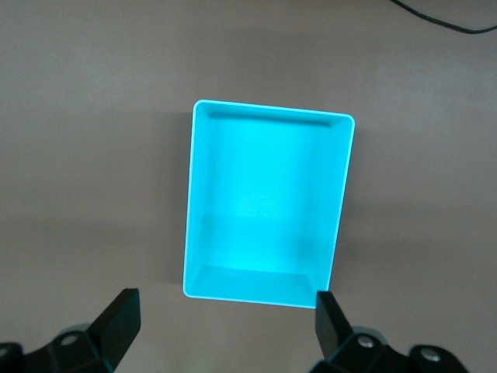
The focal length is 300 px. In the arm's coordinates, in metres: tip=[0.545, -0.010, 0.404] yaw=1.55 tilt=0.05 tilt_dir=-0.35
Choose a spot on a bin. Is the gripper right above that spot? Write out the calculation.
Bin: at (268, 205)
Going straight down, the gripper lands at: (246, 184)
Offset right in the image ≈ 0.041 m
Offset up in the image ≈ -0.041 m
Image right, in the arm's axes = (cos(yaw), sin(yaw)) = (cos(1.55), sin(1.55)) = (0.021, 1.000)
Image up, in the arm's axes = (-sin(yaw), cos(yaw)) = (-1.000, 0.021)
Move = offset right × image right + offset up × image up = 0.041 × (0.021, 1.000) + (-0.041) × (-1.000, 0.021) = (0.042, 0.040) m
New position = tip + move = (0.545, -0.010) + (0.042, 0.040) = (0.587, 0.030) m
Distance to move = √(0.042² + 0.040²) = 0.058 m
Lined up (within 0.02 m)? 0.058 ≥ 0.02, so no
